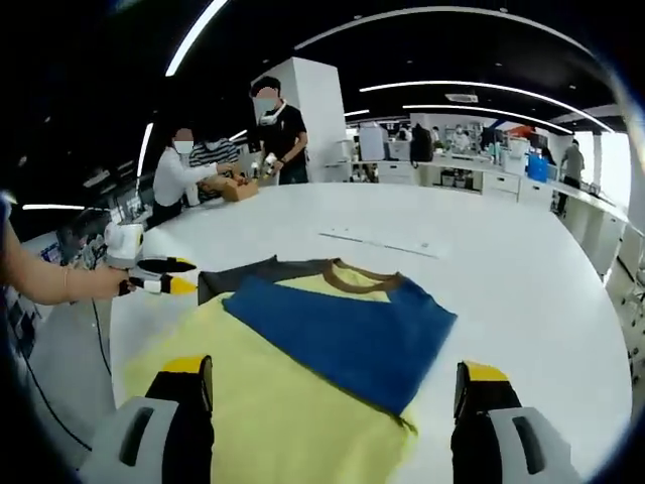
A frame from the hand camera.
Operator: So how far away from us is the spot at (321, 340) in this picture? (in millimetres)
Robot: 241mm from the camera.
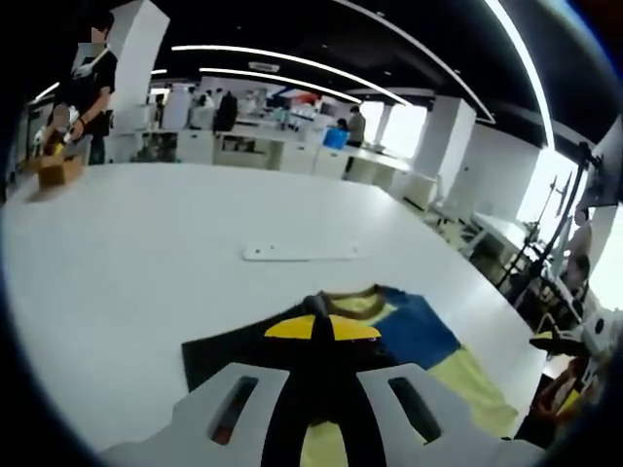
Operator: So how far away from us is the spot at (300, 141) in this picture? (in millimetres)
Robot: 2131mm from the camera.
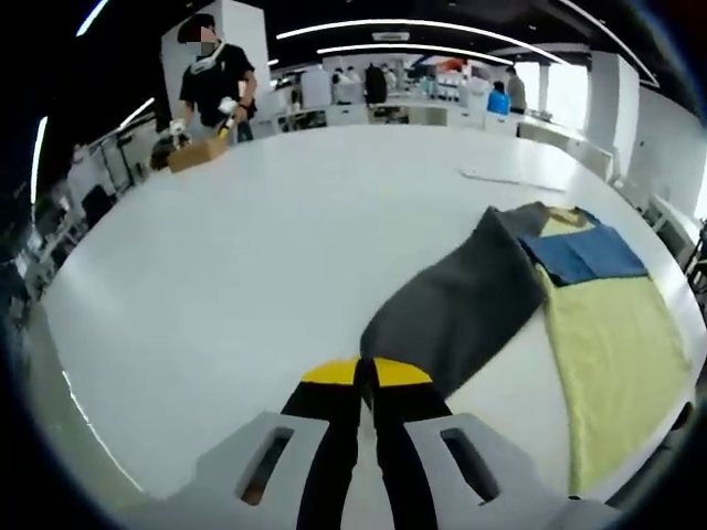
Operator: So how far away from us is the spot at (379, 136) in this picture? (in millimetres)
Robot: 711mm from the camera.
